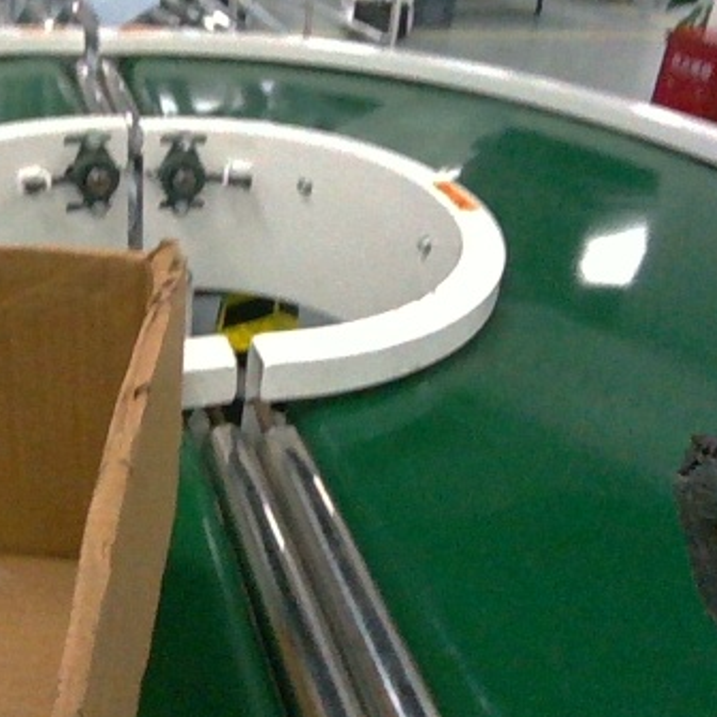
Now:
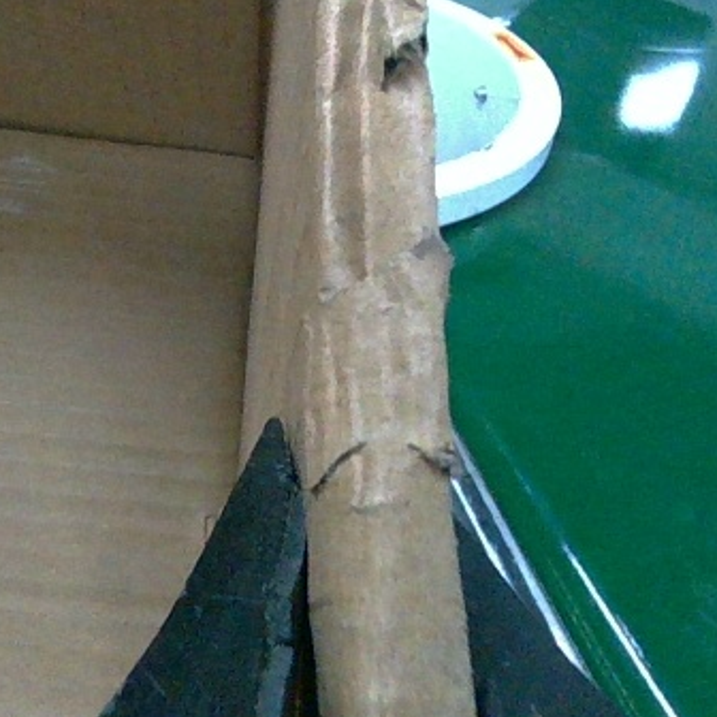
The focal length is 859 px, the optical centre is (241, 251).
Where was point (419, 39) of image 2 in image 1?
moved
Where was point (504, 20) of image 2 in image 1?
[450, 170]
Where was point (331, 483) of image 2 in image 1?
moved
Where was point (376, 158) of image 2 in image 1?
moved
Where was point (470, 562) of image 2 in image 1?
on the gripper
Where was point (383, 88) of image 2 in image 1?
moved
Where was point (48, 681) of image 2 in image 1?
out of view
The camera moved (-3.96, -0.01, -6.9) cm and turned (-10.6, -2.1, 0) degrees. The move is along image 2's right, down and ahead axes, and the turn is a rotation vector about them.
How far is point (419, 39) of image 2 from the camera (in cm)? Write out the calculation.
In image 1: it moved, so can't triangulate
Depth by eye ≈ 8.6 cm
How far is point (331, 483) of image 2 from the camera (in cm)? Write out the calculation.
In image 1: it moved, so can't triangulate
Depth by eye ≈ 7.2 cm
